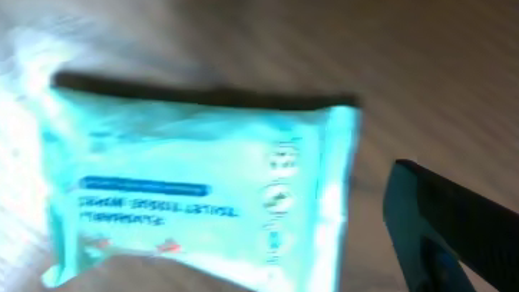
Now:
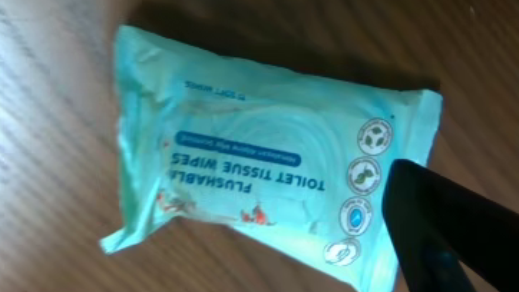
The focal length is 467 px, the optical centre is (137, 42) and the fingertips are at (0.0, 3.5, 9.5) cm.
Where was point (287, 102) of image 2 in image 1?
[185, 138]
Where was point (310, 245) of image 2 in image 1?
[234, 269]
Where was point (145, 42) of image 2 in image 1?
[57, 98]
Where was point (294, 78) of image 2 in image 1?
[194, 113]
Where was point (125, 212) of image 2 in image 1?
[57, 250]
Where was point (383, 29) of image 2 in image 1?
[288, 52]
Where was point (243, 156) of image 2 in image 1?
[149, 192]
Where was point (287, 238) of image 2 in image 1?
[209, 264]
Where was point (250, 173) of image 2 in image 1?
[157, 207]
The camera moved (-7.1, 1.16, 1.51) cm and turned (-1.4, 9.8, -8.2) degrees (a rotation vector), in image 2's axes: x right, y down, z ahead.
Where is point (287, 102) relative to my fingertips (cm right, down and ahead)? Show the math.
In image 1: (185, 138)
Lens distortion: small
With the camera's turn undone = (185, 138) rotated by (1.4, -9.8, 8.2) degrees = (92, 126)
Disparity in x = 92 - 287 = -195 px
Pixels from centre = 92 - 137 = -45 px
Depth = (focal length * move right - pixels from centre * move ahead) / disparity = (467 * (-7.1) - (-45) * 1.51) / (-195) = (-3315.7 - (-67.95)) / (-195) = -3247.75 / (-195) = 16.7 cm
Right of the camera = (x - centre x) * depth / focal length = (287 - 137) * 16.7 / 467 = 5.4 cm
Down from the camera = (y - centre y) * depth / focal length = (102 - 42) * 16.7 / 467 = 2.1 cm
Offset = (right, down, depth) - fingertips = (5.4, 2.1, 16.7) - (0.0, 3.5, 9.5) = (5.4, -1.4, 7.2) cm
Between the fingers? no
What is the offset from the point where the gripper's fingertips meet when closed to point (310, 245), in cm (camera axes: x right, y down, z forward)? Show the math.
In image 1: (234, 269)
Lens distortion: small
With the camera's turn undone = (234, 269) rotated by (1.4, -9.8, 8.2) degrees = (121, 257)
Disparity in x = 121 - 310 = -189 px
Pixels from centre = 121 - 137 = -16 px
Depth = (focal length * move right - pixels from centre * move ahead) / disparity = (467 * (-7.1) - (-16) * 1.51) / (-189) = (-3315.7 - (-24.16)) / (-189) = -3291.54 / (-189) = 17.4 cm
Right of the camera = (x - centre x) * depth / focal length = (310 - 137) * 17.4 / 467 = 6.4 cm
Down from the camera = (y - centre y) * depth / focal length = (245 - 42) * 17.4 / 467 = 7.6 cm
Offset = (right, down, depth) - fingertips = (6.4, 7.6, 17.4) - (0.0, 3.5, 9.5) = (6.4, 4.1, 7.9) cm
Between the fingers? no
